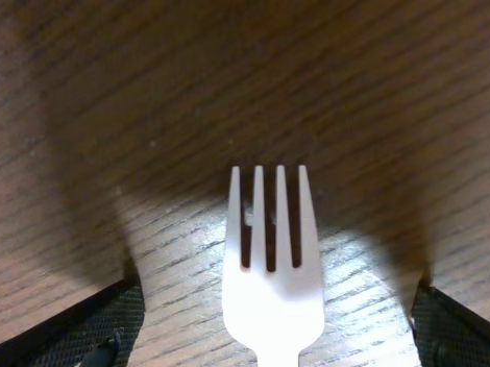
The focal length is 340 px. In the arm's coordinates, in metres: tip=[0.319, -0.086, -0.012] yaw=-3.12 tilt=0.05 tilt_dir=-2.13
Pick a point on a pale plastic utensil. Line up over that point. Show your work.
Pale plastic utensil: at (272, 300)
Going straight down, the gripper lands at: (274, 310)
Gap right in the picture ≈ -0.001 m
Gap up in the picture ≈ 0.009 m
Picture right, in the arm's axes = (cos(yaw), sin(yaw)) = (cos(-3.12), sin(-3.12)) = (-1.000, -0.022)
Picture up, in the arm's axes = (-sin(yaw), cos(yaw)) = (0.022, -1.000)
Move = gap right × picture right + gap up × picture up = -0.001 × (-1.000, -0.022) + 0.009 × (0.022, -1.000) = (0.001, -0.009) m
New position = tip + move = (0.319, -0.086) + (0.001, -0.009) = (0.320, -0.095) m
Length of the move = √(0.001² + (-0.009)²) = 0.009 m
Lined up before the move (within 0.02 m)? 0.009 < 0.02, so yes
